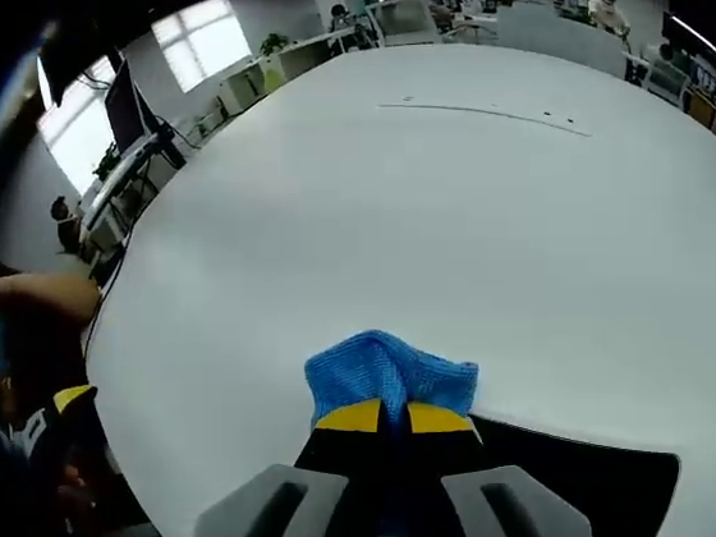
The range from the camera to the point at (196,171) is forty-two centimetres.
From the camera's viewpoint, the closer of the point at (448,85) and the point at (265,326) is the point at (265,326).
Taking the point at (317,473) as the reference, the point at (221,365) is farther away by eleven centimetres.
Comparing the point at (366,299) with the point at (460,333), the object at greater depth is the point at (366,299).
